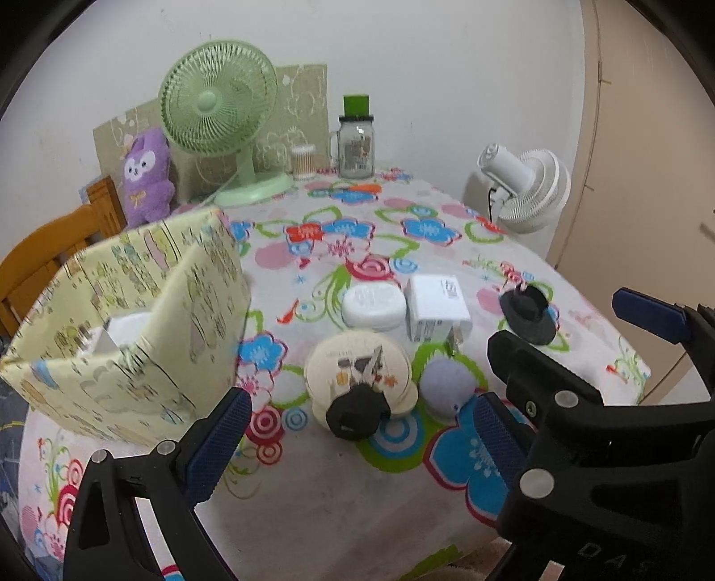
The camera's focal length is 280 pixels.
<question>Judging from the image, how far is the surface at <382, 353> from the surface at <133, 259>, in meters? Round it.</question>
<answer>It's about 0.24 m.</answer>
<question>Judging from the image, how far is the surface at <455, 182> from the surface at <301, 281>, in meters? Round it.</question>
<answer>It's about 0.72 m.</answer>
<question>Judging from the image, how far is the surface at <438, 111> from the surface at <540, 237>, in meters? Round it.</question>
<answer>It's about 0.80 m.</answer>
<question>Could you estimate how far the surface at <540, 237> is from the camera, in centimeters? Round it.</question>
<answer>Maybe 105 cm.</answer>
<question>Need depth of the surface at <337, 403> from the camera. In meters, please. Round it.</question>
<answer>Maybe 0.16 m.</answer>
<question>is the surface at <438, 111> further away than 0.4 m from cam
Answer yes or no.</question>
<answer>yes</answer>
